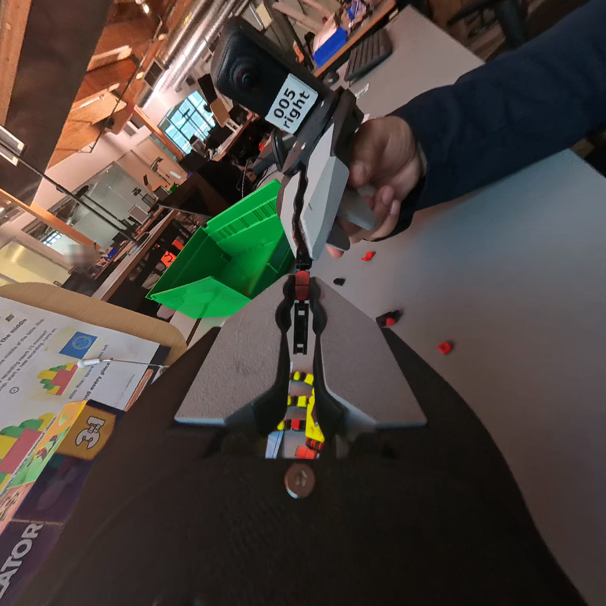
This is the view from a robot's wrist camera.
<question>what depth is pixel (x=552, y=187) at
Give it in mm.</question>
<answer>220 millimetres</answer>
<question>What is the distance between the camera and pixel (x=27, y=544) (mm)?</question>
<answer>161 millimetres</answer>
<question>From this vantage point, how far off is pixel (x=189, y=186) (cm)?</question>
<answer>86.6 centimetres</answer>
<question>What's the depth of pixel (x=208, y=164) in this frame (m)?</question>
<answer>0.970 metres</answer>
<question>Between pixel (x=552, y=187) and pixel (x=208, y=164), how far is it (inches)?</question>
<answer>40.9 inches</answer>
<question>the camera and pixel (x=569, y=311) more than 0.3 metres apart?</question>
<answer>no</answer>
